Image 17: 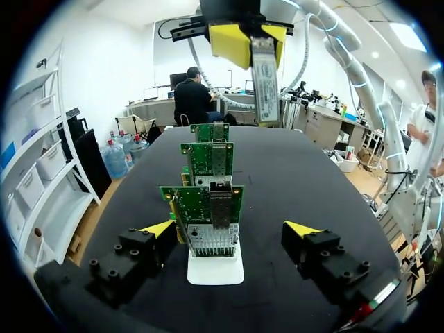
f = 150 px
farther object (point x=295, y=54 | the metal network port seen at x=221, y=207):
Point x=295, y=54.
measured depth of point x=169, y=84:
248.8 cm.
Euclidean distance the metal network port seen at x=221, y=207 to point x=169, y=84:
324.0 cm.
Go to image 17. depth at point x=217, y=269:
17.3 cm.
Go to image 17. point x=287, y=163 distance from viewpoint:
42.4 cm.
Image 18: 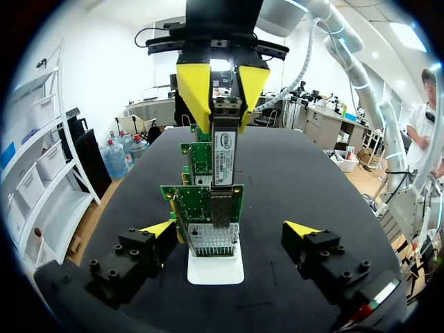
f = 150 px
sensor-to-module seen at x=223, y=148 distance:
9.0 cm.
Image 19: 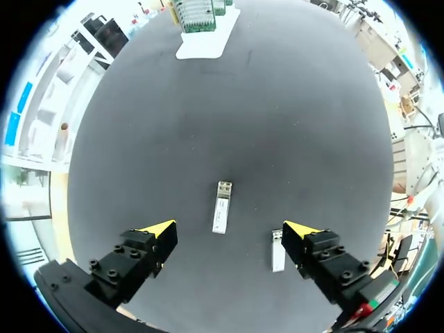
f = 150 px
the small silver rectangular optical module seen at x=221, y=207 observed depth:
14.8 cm.
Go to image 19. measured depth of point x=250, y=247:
14.8 cm.
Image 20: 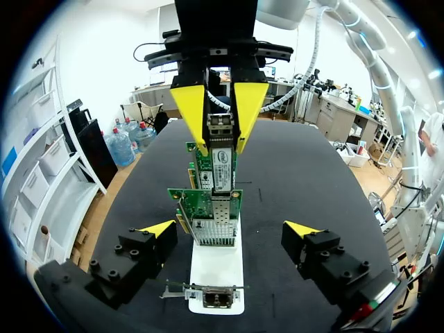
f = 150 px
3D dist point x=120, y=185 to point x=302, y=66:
347.9 cm.
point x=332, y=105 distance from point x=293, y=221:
188.1 cm.
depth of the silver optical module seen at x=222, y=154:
10.2 cm.
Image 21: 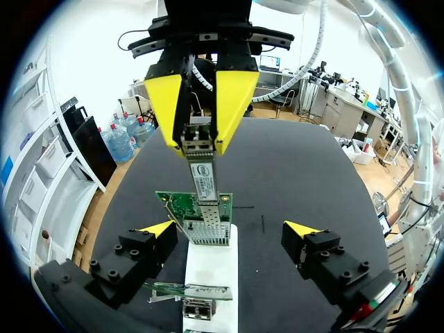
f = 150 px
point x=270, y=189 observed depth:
29.9 cm.
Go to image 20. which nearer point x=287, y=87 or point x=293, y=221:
Point x=293, y=221.
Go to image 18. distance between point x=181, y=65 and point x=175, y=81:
283.0 cm.
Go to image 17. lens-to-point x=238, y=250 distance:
20.1 cm.
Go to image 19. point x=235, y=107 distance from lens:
16.8 cm.
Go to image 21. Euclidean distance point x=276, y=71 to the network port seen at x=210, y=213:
246.2 cm.
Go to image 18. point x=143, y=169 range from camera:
37.6 cm.
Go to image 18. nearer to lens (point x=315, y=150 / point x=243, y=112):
Point x=243, y=112.
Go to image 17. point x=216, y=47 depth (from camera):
7.2 cm.
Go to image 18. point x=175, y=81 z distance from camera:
225.0 cm.
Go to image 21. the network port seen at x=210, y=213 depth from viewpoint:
12.3 cm.
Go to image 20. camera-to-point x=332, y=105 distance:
138.2 cm.
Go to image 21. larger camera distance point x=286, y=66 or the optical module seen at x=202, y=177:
Point x=286, y=66.
